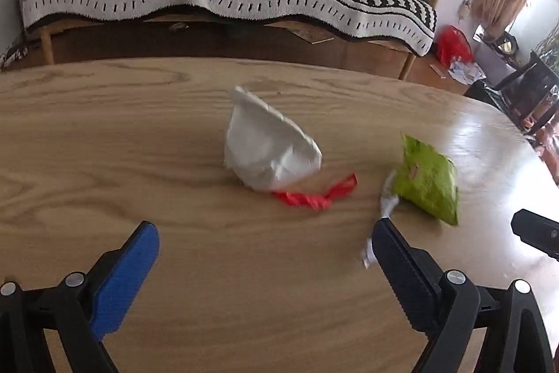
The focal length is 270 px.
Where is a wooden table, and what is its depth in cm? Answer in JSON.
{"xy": [40, 161], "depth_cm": 18.7}
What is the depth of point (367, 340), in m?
0.14
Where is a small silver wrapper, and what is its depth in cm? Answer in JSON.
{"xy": [387, 203], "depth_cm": 21.6}
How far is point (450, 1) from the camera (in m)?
1.64
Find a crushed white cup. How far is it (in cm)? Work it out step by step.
Pixel: (268, 148)
Opposite edges: (228, 124), (305, 178)
Span in the image = sqrt((305 - 228)**2 + (178 - 124)**2) = 94 px
True span ~ 7.0 cm
Distance from the camera = focal length * true span / span in the image = 270 * 7.0 / 94 = 20.1 cm
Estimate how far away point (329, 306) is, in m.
0.16
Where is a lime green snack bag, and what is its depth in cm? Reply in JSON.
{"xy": [429, 181], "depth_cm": 21.3}
